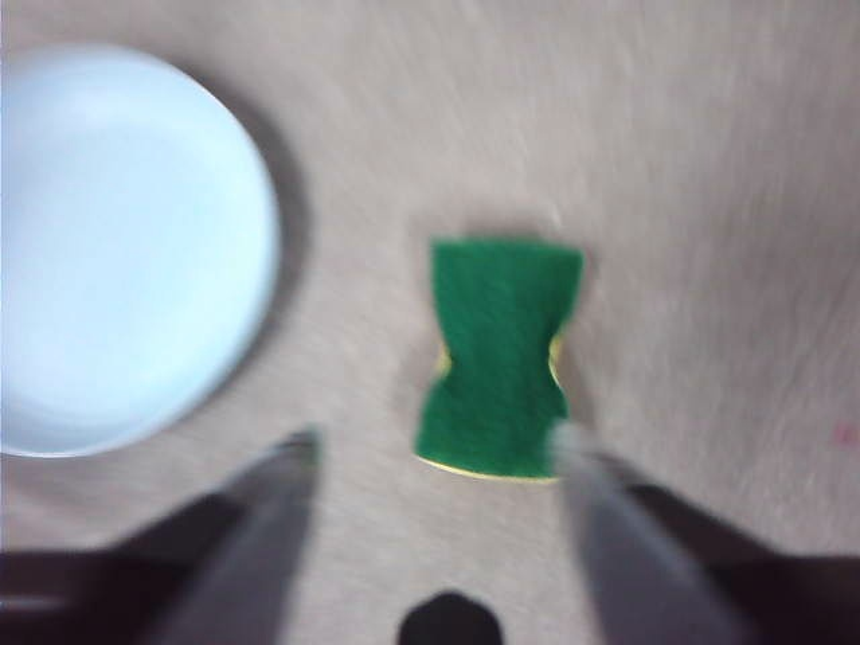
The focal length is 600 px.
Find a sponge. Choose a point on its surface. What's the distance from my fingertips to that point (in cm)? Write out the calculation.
Where the fingertips would meet: pixel (440, 437), depth ≈ 13.4 cm
Sponge: pixel (505, 292), depth ≈ 25.3 cm
Ahead = object depth − fingertip depth = 25.3 − 13.4 = 11.9 cm
Right of the fingertips ≈ 2.7 cm
Down from the fingertips ≈ -3.8 cm
Straight-line distance = √(ahead² + right² + down²) = √(11.9² + 2.7² + (-3.8)²) = 12.8 cm
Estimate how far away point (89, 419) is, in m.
0.294
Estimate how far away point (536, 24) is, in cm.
31.2
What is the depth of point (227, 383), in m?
0.298
